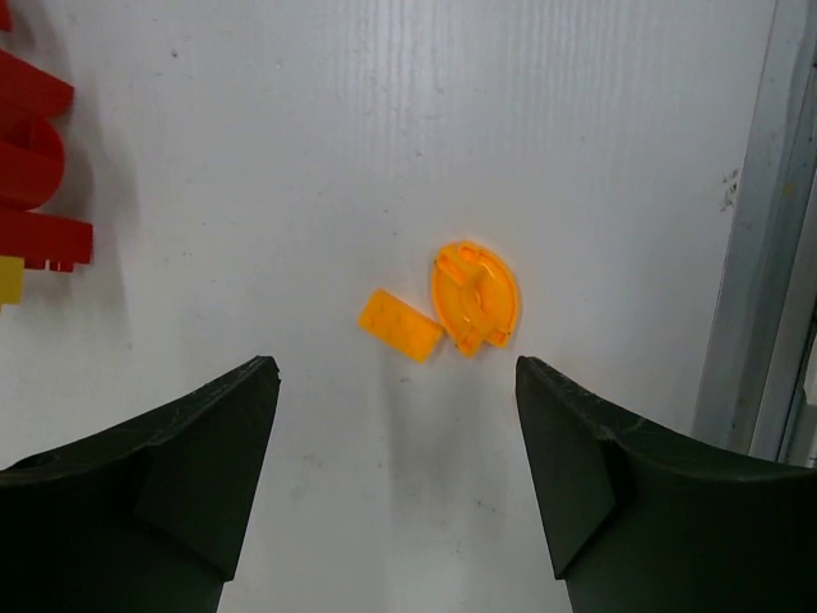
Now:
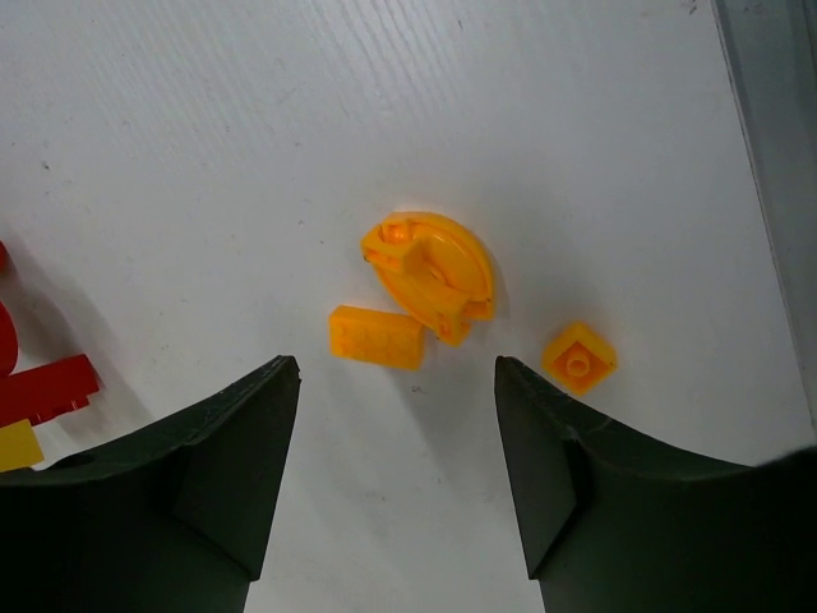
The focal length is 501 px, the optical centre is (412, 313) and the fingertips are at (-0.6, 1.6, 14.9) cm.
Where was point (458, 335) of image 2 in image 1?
[475, 349]
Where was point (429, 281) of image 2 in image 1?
[472, 300]
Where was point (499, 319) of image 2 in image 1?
[506, 351]
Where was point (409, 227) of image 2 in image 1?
[478, 255]
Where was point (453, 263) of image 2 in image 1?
[494, 296]
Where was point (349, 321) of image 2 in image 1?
[387, 303]
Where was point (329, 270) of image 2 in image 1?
[388, 257]
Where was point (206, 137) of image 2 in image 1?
[344, 110]
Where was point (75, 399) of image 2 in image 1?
[63, 261]
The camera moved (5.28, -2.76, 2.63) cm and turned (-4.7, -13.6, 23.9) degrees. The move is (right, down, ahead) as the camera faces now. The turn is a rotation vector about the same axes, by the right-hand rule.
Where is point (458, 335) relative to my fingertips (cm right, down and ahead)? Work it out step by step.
Match in image 1: (475, 349)
Lens distortion: small
Without the rotation = (475, 349) rotated by (4.7, 13.6, -23.9) degrees = (600, 254)
Disparity in x = 600 - 458 = 142 px
Pixels from centre = 600 - 412 = 188 px
Depth = (focal length · move right - pixels from centre · move ahead) / disparity = (501 · 5.28 - 188 · 2.63) / 142 = (2645.28 - 494.44) / 142 = 2150.84 / 142 = 15.1 cm
Right of the camera = (x - centre x) · depth / focal length = (458 - 412) · 15.1 / 501 = 1.4 cm
Down from the camera = (y - centre y) · depth / focal length = (335 - 313) · 15.1 / 501 = 0.7 cm
Offset = (right, down, depth) - fingertips = (1.4, 0.7, 15.1) - (-0.6, 1.6, 14.9) = (2.0, -0.9, 0.2) cm
Between the fingers? maybe
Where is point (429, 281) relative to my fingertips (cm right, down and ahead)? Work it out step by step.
Match in image 1: (472, 300)
Lens distortion: small
Without the rotation = (472, 300) rotated by (4.7, 13.6, -23.9) degrees = (576, 207)
Disparity in x = 576 - 429 = 147 px
Pixels from centre = 576 - 412 = 164 px
Depth = (focal length · move right - pixels from centre · move ahead) / disparity = (501 · 5.28 - 164 · 2.63) / 147 = (2645.28 - 431.32) / 147 = 2213.96 / 147 = 15.1 cm
Right of the camera = (x - centre x) · depth / focal length = (429 - 412) · 15.1 / 501 = 0.5 cm
Down from the camera = (y - centre y) · depth / focal length = (281 - 313) · 15.1 / 501 = -1.0 cm
Offset = (right, down, depth) - fingertips = (0.5, -1.0, 15.1) - (-0.6, 1.6, 14.9) = (1.1, -2.6, 0.2) cm
Between the fingers? no
